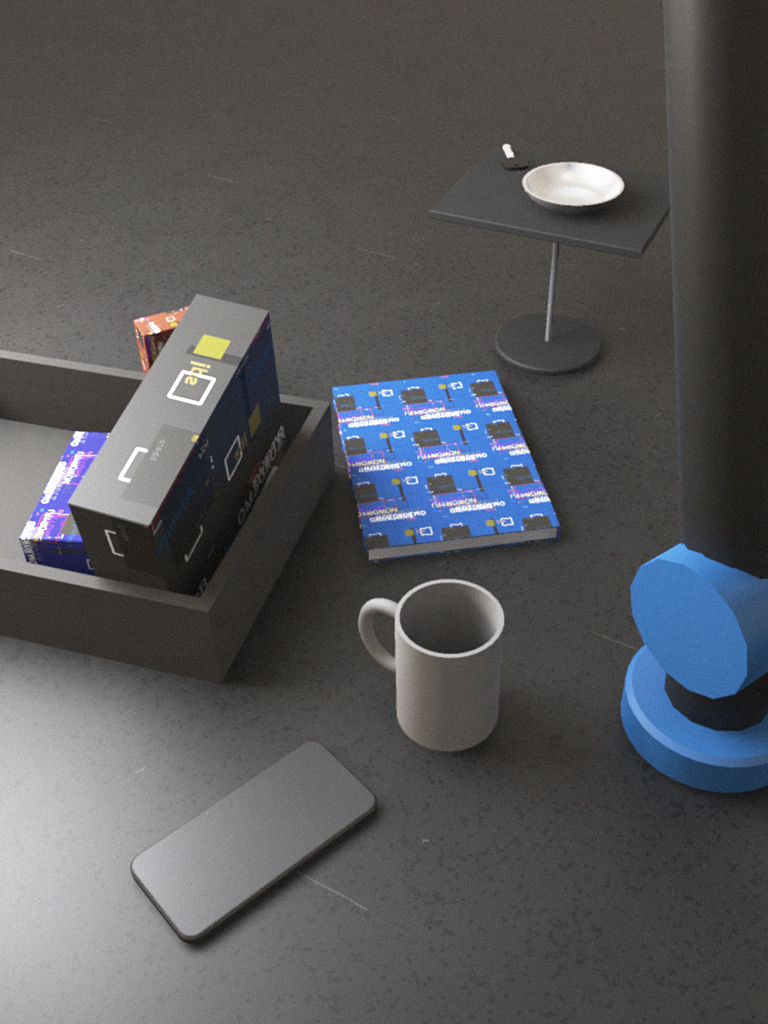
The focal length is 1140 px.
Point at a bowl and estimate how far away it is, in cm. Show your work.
Position in the image: (572, 187)
Edges: (524, 188), (622, 188)
Span in the image = 622 - 524 = 98 px
True span ≈ 8.8 cm
Depth = focal length * true span / span in the image = 1140 * 8.8 / 98 = 102.4 cm
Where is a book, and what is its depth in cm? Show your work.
Position in the image: (440, 467)
Edges: (349, 475), (529, 453)
Span in the image = sqrt((529 - 349)^2 + (475 - 453)^2) = 181 px
True span ≈ 16.2 cm
Depth = focal length * true span / span in the image = 1140 * 16.2 / 181 = 102.0 cm
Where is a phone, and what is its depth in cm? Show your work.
Position in the image: (251, 840)
Edges: (156, 908), (346, 768)
Span in the image = sqrt((346 - 156)^2 + (908 - 768)^2) = 236 px
True span ≈ 15.0 cm
Depth = focal length * true span / span in the image = 1140 * 15.0 / 236 = 72.5 cm
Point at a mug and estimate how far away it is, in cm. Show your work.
Position in the image: (437, 682)
Edges: (420, 585), (469, 746)
Span in the image = sqrt((469 - 420)^2 + (746 - 585)^2) = 168 px
True span ≈ 11.5 cm
Depth = focal length * true span / span in the image = 1140 * 11.5 / 168 = 78.0 cm
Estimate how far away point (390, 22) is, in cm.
197.0
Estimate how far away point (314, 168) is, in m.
1.515
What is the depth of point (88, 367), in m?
1.019
